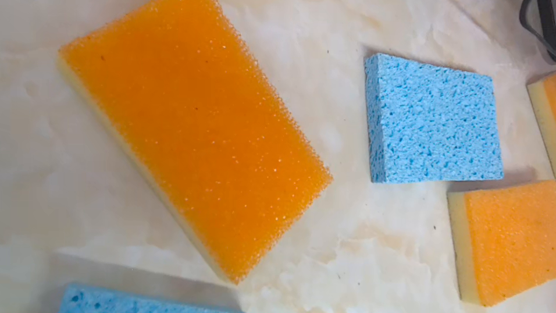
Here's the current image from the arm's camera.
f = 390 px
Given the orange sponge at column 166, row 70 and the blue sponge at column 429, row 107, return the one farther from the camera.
the blue sponge
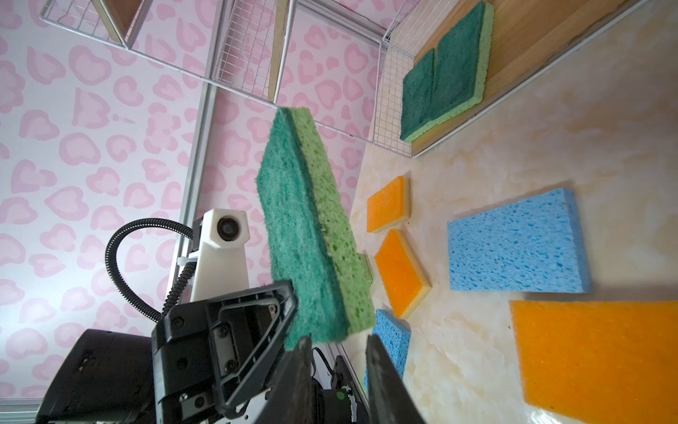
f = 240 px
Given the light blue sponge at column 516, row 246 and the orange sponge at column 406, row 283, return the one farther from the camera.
the orange sponge
